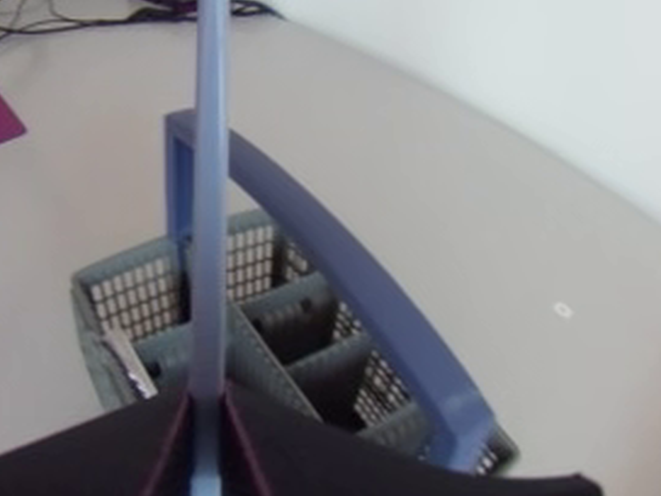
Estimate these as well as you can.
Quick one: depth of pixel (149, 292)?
Depth: 336mm.

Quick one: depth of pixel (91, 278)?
Depth: 298mm.

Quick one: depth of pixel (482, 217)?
Depth: 589mm.

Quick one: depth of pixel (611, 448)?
Depth: 386mm.

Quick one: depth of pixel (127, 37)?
Depth: 891mm.

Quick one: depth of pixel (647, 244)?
Depth: 603mm.

